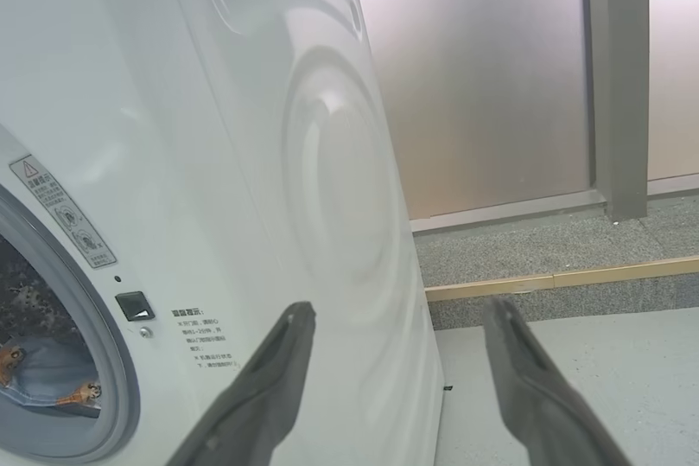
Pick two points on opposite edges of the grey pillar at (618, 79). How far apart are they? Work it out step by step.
True span: about 13.8 cm
Edges: (588, 81), (648, 79)
Span in the image = sqrt((648 - 588)^2 + (81 - 79)^2) = 60 px
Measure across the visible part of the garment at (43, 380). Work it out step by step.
True span: about 8.2 cm
Edges: (43, 406), (44, 337)
Span in the image = sqrt((44 - 43)^2 + (406 - 337)^2) = 69 px
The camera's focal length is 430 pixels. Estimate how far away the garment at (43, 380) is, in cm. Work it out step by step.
Depth = focal length * true span / span in the image = 430 * 8.2 / 69 = 51.1 cm
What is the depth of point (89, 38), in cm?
20.7
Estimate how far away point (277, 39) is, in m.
0.337
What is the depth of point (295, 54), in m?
0.364
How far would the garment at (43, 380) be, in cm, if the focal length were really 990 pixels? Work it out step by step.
Depth = focal length * true span / span in the image = 990 * 8.2 / 69 = 117.7 cm
